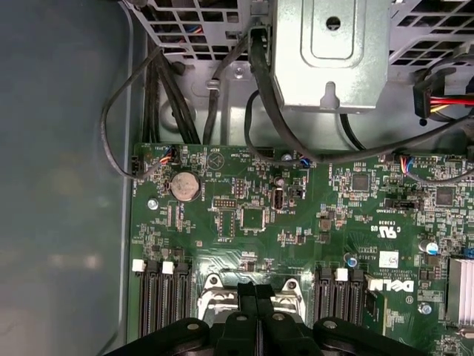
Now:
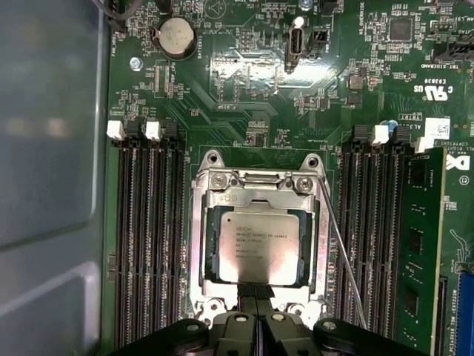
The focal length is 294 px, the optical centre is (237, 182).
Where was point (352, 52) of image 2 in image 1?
[323, 198]
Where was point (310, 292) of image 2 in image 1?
out of view
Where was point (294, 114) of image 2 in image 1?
[277, 247]
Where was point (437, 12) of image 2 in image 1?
[388, 170]
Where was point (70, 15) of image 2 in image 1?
[106, 189]
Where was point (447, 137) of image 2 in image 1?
[396, 266]
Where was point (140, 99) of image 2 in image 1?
[156, 232]
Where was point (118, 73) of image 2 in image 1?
[138, 210]
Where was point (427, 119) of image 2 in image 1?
[381, 252]
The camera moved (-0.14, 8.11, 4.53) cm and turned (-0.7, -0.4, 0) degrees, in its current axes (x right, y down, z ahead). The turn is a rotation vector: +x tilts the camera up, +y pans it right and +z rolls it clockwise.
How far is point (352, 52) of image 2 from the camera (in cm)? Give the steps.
Same point in image 1: (323, 198)
Lens distortion: small
With the camera's turn undone = (323, 198) rotated by (0.7, 0.4, 0) degrees = (325, 194)
Shift in y = 194 − 52 = 142 px
Pixels from centre = 194 − 182 = 12 px
Depth = (focal length × move down − pixels from centre × move ahead) / shift = (294 × 8.11 − 12 × 4.53) / 142 = (2384.34 − 54.36) / 142 = 2329.98 / 142 = 16.4 cm
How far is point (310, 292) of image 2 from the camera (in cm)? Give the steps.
Same point in image 1: out of view, so can't triangulate
Estimated depth ≈ 16.3 cm
